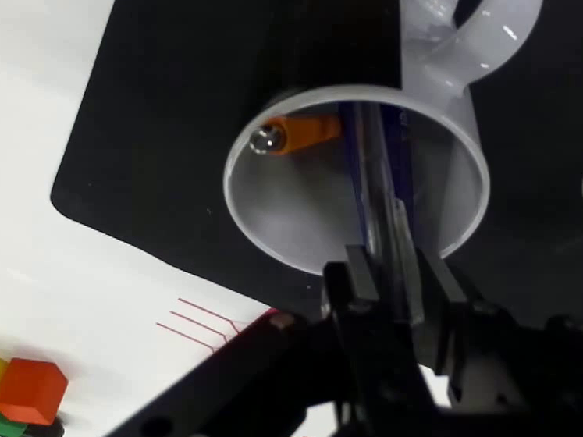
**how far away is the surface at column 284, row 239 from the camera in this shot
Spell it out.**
Twenty-two centimetres.

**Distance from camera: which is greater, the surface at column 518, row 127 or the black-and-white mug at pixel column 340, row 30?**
The surface at column 518, row 127.

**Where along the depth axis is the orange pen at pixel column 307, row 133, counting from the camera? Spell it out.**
Twenty centimetres.

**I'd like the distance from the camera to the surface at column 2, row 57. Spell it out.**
Thirty centimetres.

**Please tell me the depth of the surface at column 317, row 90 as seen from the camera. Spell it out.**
Seventeen centimetres.

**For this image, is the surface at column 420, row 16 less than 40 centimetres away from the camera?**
Yep.

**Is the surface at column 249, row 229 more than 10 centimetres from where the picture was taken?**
Yep.

